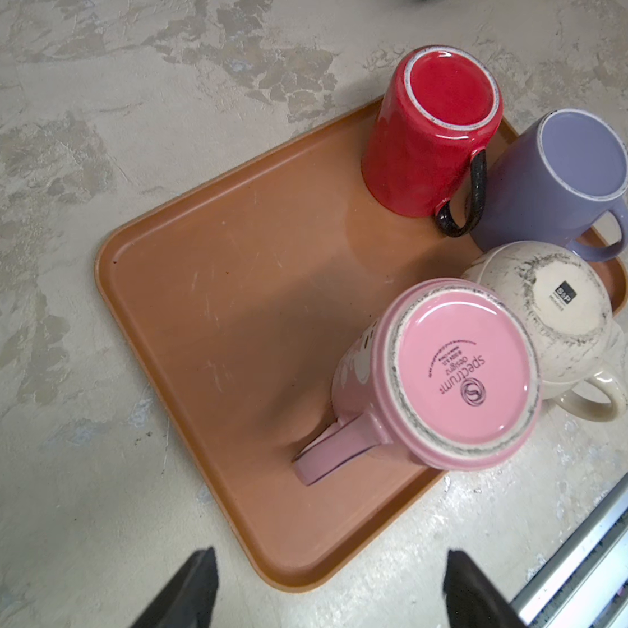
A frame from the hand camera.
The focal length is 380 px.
Counting the pink mug @ (x=436, y=378) and the white mug @ (x=548, y=286), how many lie further left in the image than the white mug @ (x=548, y=286): one or none?
one
If this image were displayed mirrored, would the red mug @ (x=439, y=114) show up on the left or right half?
left
Which way, left or right, should the view swing so the shot moves off the white mug @ (x=548, y=286) and onto the pink mug @ (x=436, y=378)?
left
Is the right half of the image free of the red mug @ (x=439, y=114)?
no
Rotating the picture 90 degrees counterclockwise, which would sit farther left, the pink mug @ (x=436, y=378) or the red mug @ (x=439, y=114)?
the red mug
Suppose the red mug @ (x=439, y=114) and the pink mug @ (x=436, y=378) were shifted, keeping their distances from the camera, so it looked straight through both. Which would be in front, the pink mug @ (x=436, y=378) or the red mug @ (x=439, y=114)?
the pink mug
